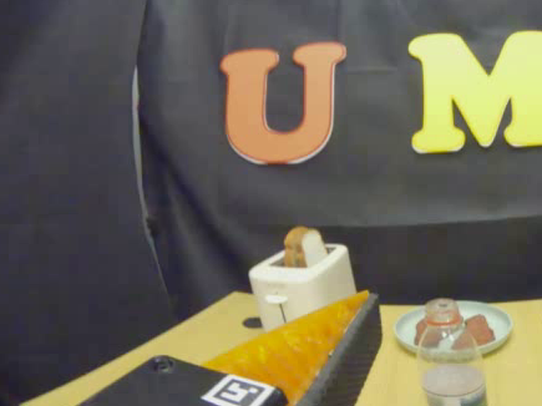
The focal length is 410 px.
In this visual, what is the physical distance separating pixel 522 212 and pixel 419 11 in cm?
57.7

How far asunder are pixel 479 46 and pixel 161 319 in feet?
3.75

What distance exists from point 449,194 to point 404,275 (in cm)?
22.3

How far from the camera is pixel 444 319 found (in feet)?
1.00

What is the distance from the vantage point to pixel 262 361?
0.12 meters

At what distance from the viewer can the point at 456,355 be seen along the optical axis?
0.981ft

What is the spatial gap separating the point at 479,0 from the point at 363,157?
503mm

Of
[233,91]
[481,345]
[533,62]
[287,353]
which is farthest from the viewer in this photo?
[233,91]

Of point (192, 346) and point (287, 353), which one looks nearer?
point (287, 353)

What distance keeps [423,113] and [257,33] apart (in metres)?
0.48

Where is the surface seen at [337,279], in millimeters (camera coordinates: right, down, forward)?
(106, 152, 704)

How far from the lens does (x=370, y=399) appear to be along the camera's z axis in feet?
1.55

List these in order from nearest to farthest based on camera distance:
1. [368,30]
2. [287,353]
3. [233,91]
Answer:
[287,353] < [368,30] < [233,91]

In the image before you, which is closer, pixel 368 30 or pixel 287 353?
pixel 287 353

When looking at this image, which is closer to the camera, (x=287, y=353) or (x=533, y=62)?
(x=287, y=353)

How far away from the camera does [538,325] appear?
1.777ft

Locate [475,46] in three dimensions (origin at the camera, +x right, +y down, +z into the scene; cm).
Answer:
(42.5, -39.6, 74.6)

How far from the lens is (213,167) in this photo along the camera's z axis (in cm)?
100.7

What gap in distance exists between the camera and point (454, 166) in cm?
77.1

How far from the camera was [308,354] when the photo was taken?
0.12 m

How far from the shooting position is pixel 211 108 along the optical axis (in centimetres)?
100.4

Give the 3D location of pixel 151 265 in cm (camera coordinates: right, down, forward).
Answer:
(-34.9, 19.8, 108.7)

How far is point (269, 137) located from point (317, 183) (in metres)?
0.17
